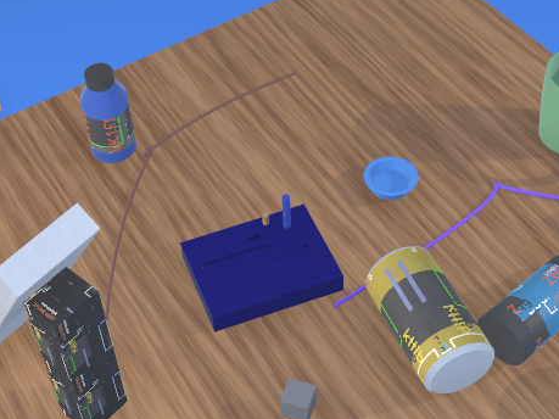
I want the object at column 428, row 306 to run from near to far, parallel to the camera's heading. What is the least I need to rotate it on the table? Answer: approximately 20°
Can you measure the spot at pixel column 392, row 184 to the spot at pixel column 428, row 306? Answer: approximately 8.2 in
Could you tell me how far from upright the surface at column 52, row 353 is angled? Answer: approximately 0°
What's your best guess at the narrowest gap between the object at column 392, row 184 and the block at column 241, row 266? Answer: approximately 2.8 in
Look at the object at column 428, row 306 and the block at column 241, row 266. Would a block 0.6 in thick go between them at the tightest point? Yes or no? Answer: yes
